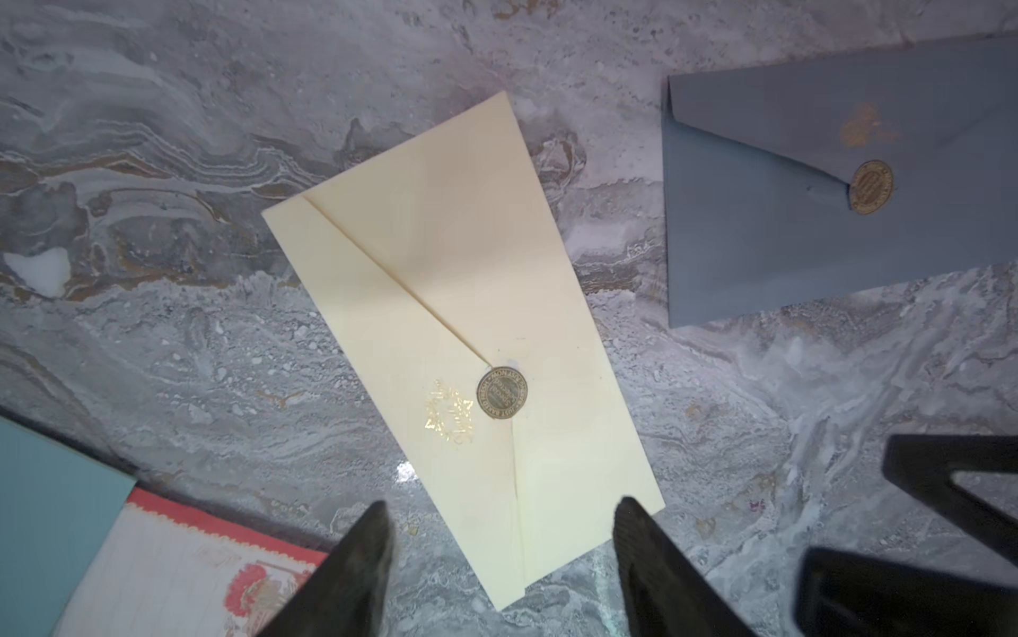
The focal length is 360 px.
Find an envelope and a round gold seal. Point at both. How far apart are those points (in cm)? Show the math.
Envelope: pixel (422, 244), depth ≈ 15.8 cm
Round gold seal: pixel (503, 383), depth ≈ 17.7 cm
Difference across the image ≈ 7.1 cm
Depth difference = 17.7 - 15.8 = 1.9 cm
Straight-line distance = √(difference across the image² + depth difference²) = √(7.1² + 1.9²) = 7.3 cm
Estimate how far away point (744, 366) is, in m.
0.197
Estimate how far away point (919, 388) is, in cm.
21.9
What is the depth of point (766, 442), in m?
0.210
